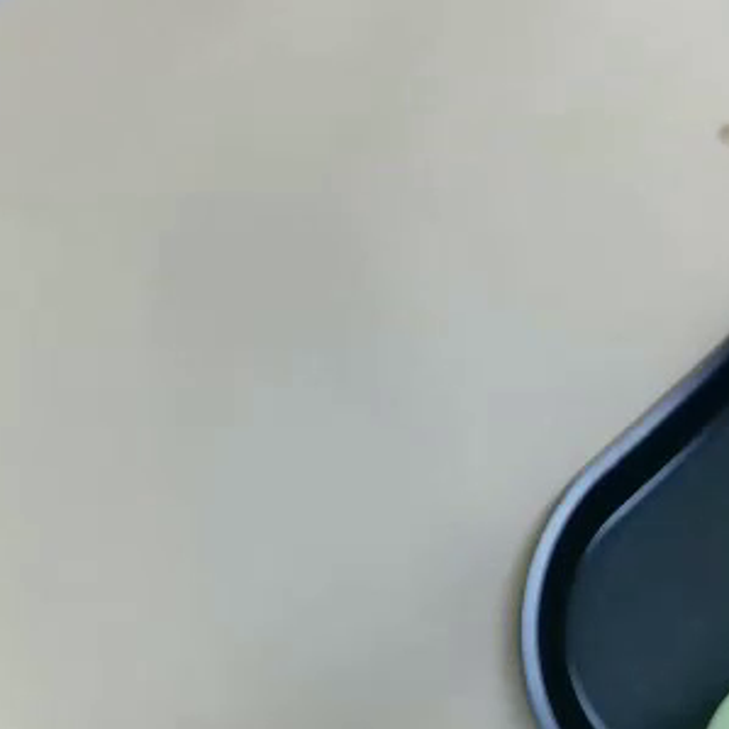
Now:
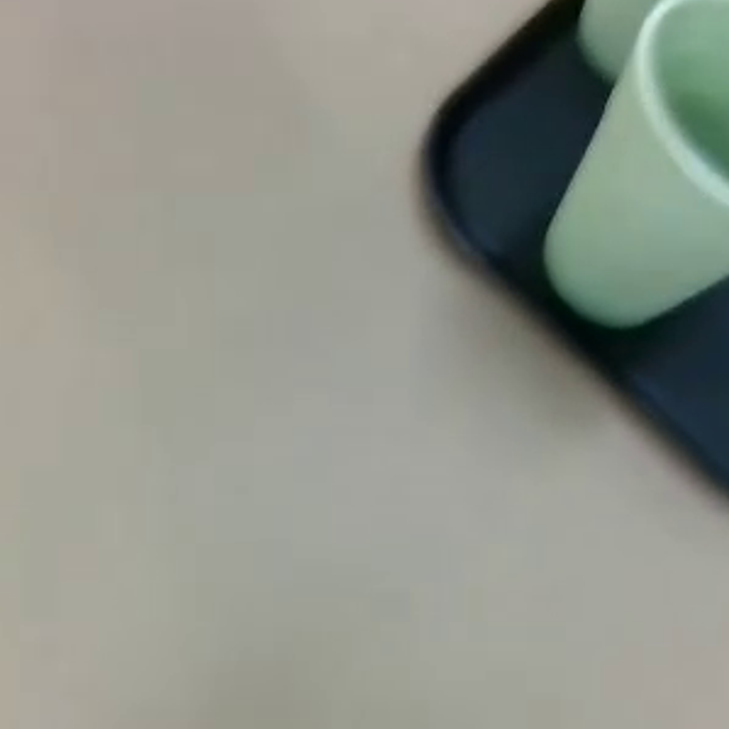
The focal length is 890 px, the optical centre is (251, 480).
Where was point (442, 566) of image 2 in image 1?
out of view
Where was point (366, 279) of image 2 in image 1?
out of view
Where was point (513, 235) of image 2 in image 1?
out of view
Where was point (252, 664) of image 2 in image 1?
out of view
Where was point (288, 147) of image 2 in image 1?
[303, 539]
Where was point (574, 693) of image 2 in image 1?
out of view
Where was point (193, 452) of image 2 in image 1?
out of view
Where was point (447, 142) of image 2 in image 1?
[563, 566]
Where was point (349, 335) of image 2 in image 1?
out of view
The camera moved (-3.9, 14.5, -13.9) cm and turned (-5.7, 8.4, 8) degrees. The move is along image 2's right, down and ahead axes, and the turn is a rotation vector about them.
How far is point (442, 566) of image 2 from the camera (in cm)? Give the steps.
Same point in image 1: out of view, so can't triangulate
Depth ≈ 37.1 cm
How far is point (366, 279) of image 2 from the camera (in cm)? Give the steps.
Same point in image 1: out of view, so can't triangulate
Depth ≈ 38.3 cm
